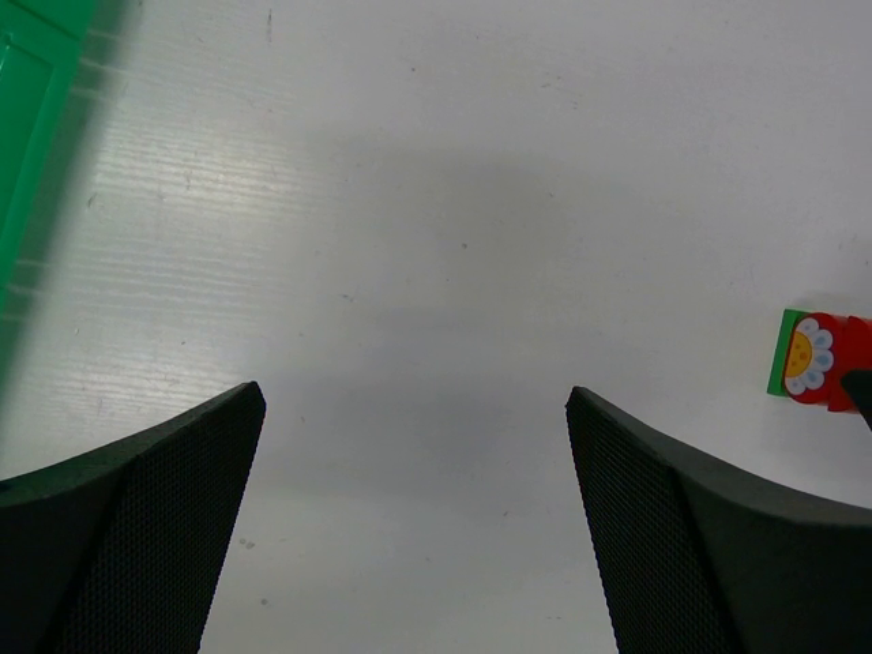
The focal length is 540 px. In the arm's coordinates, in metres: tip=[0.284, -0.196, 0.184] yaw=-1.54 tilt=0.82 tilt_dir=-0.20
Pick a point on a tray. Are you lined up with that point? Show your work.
Tray: pixel (25, 124)
Going straight down, the gripper lands at: (358, 335)
Gap right in the image ≈ -0.152 m
Gap up in the image ≈ 0.101 m
Image right, in the arm's axes = (cos(yaw), sin(yaw)) = (cos(-1.54), sin(-1.54)) = (0.031, -1.000)
Image up, in the arm's axes = (-sin(yaw), cos(yaw)) = (1.000, 0.031)
Move = gap right * image right + gap up * image up = -0.152 * (0.031, -1.000) + 0.101 * (1.000, 0.031) = (0.096, 0.155) m
Target = tip + move = (0.284, -0.196) + (0.096, 0.155) = (0.380, -0.041) m
Distance to move = sqrt(0.096^2 + 0.155^2) = 0.182 m
Lined up (within 0.02 m)? 0.182 >= 0.02, so no
